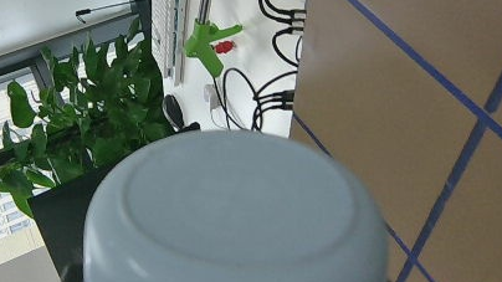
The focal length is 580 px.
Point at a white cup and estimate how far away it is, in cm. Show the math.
Pixel: (237, 252)
Edge pixels: (85, 254), (385, 254)
Size in pixels = 385 − 85 = 300 px
True size ≈ 5.7 cm
Distance = focal length × true size / size in pixels = 580 × 5.7 / 300 = 11.0 cm
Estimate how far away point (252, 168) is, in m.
0.125
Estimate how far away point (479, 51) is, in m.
0.453
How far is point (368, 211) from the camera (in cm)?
11.3
